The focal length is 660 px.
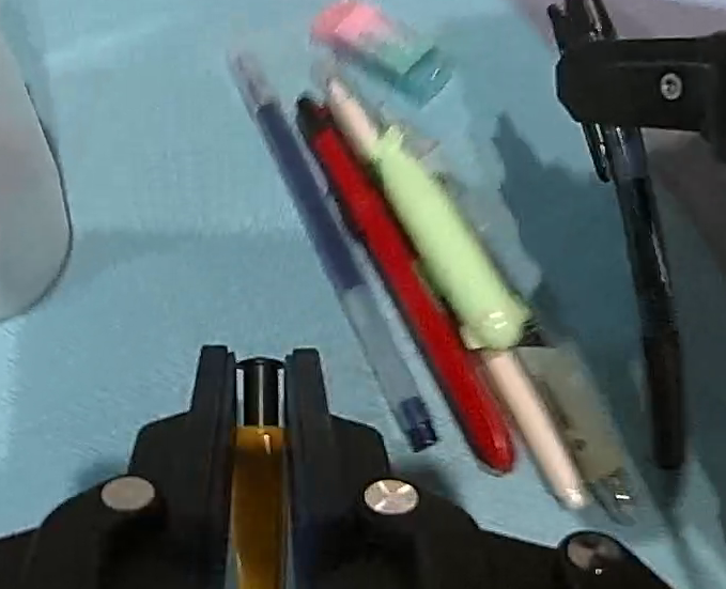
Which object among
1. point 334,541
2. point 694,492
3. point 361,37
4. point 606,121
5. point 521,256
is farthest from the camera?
point 361,37

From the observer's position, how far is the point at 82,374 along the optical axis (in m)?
0.15

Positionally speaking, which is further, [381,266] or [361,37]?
[361,37]

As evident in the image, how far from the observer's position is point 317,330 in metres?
0.17

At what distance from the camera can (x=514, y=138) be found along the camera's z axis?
0.20 m

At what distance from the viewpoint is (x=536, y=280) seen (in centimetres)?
18.1

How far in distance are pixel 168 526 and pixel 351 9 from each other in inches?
7.28

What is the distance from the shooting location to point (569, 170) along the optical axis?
0.657ft

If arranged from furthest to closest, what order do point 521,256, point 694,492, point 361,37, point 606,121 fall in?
point 361,37, point 521,256, point 694,492, point 606,121

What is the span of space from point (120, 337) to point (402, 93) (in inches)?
4.60

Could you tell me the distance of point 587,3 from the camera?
14.2 centimetres

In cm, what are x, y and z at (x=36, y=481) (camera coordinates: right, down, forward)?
(-7.6, 4.8, 14.0)

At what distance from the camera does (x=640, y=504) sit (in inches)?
6.06

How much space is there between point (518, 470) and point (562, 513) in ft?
0.05

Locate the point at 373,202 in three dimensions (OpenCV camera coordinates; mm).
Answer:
(3, -24, 175)

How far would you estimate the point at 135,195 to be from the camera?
180mm

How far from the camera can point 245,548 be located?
0.388ft

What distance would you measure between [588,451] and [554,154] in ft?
0.32

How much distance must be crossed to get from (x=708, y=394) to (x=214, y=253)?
146 mm

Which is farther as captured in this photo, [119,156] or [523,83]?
[523,83]

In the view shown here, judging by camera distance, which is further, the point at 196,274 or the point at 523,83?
the point at 523,83

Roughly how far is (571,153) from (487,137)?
29 mm

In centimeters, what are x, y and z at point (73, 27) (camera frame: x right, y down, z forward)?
(-10.5, -9.7, 20.9)
